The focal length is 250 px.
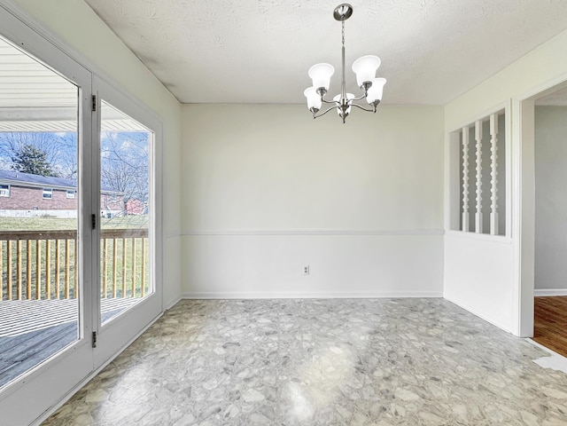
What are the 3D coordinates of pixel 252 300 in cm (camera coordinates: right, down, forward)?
(-40, 111, 320)

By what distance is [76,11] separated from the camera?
1.59 m

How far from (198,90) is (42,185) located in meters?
1.94

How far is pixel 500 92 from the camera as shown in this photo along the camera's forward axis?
2.48 m

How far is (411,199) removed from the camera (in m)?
3.29

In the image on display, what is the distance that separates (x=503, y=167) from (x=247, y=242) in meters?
3.46

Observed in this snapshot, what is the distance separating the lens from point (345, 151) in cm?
327

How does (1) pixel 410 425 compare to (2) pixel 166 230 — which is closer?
(1) pixel 410 425

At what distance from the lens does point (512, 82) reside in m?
2.34

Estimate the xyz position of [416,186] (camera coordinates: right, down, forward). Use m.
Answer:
(1.74, -0.34, 3.29)

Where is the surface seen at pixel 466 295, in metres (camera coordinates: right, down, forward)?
(2.12, 0.95, 2.93)

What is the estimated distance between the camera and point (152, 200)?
8.54 feet

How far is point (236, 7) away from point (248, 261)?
256cm

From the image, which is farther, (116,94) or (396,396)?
(116,94)

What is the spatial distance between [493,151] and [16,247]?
12.5 feet

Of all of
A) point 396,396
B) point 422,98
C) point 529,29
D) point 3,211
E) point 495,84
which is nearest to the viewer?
point 3,211

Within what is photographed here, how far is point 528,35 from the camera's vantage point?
195cm

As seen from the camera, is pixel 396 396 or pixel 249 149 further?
pixel 249 149

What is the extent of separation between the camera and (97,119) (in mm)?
1779

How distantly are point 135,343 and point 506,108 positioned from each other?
401 centimetres

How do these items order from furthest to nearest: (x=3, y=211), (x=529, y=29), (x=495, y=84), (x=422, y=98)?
(x=422, y=98)
(x=495, y=84)
(x=529, y=29)
(x=3, y=211)

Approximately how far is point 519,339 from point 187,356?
285 centimetres

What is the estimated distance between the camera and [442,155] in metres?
3.30
